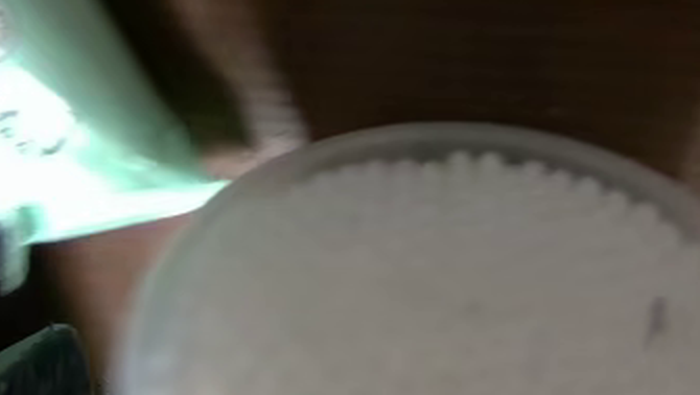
The spot at pixel (157, 251) sits 15 cm from the camera.
Looking through the camera, the spot at pixel (477, 130) is about 11 cm away.
The actual distance between the spot at pixel (1, 241) and the spot at pixel (372, 111) is close to 7 cm.
Looking through the camera, the spot at pixel (314, 122) is about 12 cm away.
Of the spot at pixel (372, 111) and the spot at pixel (42, 322), the one nearer the lens is the spot at pixel (372, 111).
Seen from the camera, the spot at pixel (318, 24) lies at a depth of 11 cm.
The spot at pixel (1, 241) is at a depth of 13 cm.
The straight-line distance between the spot at pixel (477, 130) and the spot at pixel (157, 251) is 7 cm.
